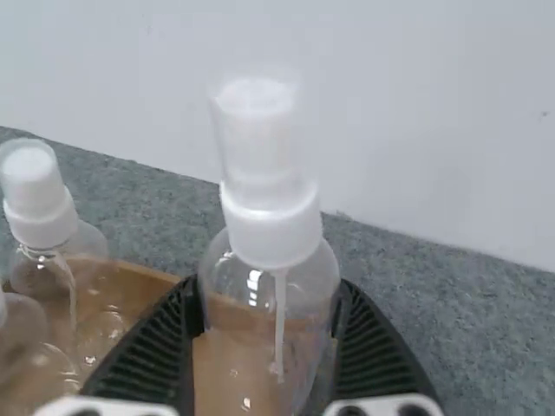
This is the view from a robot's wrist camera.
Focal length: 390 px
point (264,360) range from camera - 12.3 centimeters
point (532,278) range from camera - 32.5 centimeters
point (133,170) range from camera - 35.7 centimeters
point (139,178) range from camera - 35.0 centimeters
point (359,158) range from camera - 30.3 centimeters
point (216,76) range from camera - 28.8 centimeters
